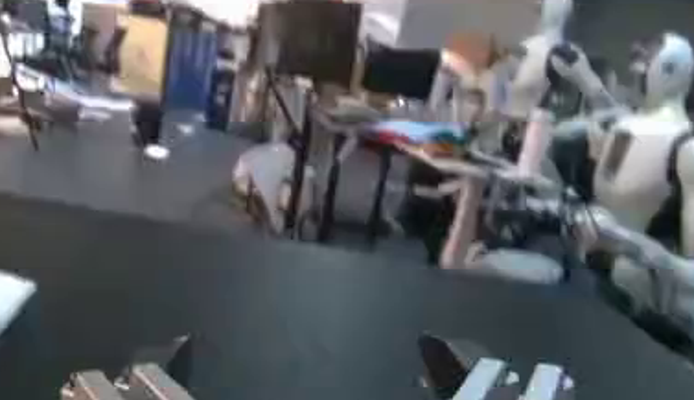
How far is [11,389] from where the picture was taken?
0.362 metres

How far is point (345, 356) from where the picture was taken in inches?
20.20

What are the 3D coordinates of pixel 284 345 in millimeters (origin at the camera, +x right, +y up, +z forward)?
(-55, -124, 510)

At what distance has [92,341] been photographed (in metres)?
0.447

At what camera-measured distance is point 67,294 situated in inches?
20.27

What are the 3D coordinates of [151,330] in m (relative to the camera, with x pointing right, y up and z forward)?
(-0.163, -0.109, 0.484)

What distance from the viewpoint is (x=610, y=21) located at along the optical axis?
577.6 cm

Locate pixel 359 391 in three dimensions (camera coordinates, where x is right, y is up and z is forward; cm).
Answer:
(0.9, -14.6, 46.1)

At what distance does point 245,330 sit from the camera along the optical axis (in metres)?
0.522

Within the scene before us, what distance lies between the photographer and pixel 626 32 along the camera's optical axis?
577.8cm

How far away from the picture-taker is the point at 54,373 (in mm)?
392

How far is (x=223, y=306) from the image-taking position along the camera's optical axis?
560mm
